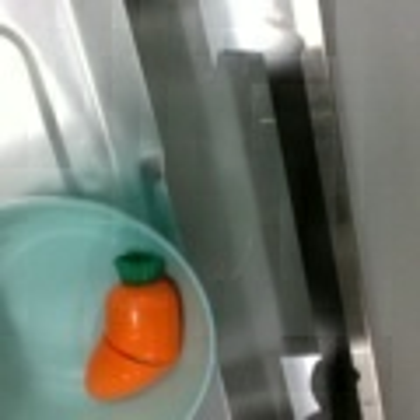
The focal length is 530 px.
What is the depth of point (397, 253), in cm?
31.1
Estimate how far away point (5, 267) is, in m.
0.255
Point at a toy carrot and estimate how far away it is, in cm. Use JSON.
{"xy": [141, 341], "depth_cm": 23.8}
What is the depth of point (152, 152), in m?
0.249
